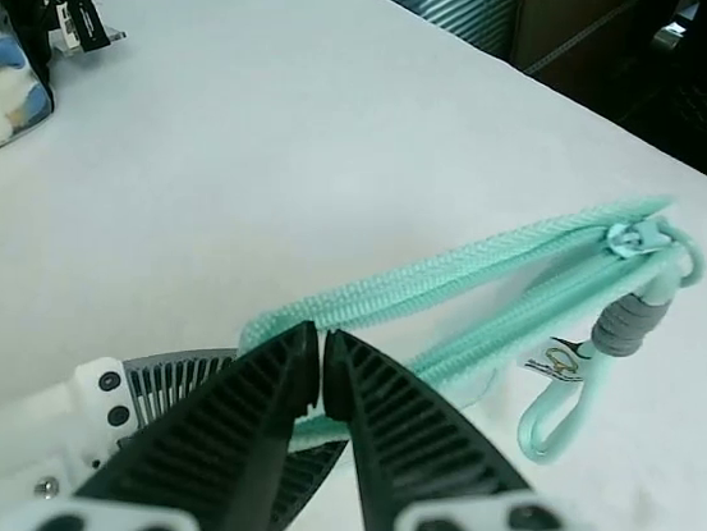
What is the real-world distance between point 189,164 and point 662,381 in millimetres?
310

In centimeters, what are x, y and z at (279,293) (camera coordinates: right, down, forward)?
(-4.3, 1.6, 33.6)

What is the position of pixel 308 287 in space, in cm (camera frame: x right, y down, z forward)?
(-2.6, 1.3, 33.8)

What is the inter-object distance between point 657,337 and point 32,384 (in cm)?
34.2

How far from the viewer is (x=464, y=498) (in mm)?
86

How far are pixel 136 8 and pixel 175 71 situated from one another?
0.258ft

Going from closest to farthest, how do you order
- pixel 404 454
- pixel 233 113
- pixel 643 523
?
pixel 404 454, pixel 643 523, pixel 233 113

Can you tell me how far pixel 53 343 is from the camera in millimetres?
315

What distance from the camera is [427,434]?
0.318 ft

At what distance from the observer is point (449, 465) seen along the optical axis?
91mm

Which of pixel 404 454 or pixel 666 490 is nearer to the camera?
pixel 404 454

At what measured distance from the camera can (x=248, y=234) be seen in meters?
0.354

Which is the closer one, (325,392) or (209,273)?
(325,392)

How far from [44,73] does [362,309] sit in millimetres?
367

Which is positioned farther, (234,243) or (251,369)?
(234,243)

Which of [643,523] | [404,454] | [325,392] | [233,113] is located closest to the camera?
[404,454]

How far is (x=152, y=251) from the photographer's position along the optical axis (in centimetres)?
34.6

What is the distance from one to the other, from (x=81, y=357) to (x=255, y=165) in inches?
6.19

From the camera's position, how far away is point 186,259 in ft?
1.130

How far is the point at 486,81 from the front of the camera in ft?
1.374

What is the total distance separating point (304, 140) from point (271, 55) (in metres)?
0.085

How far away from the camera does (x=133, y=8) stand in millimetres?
448

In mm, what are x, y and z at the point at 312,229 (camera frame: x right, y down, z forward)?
(-25, -22, 357)
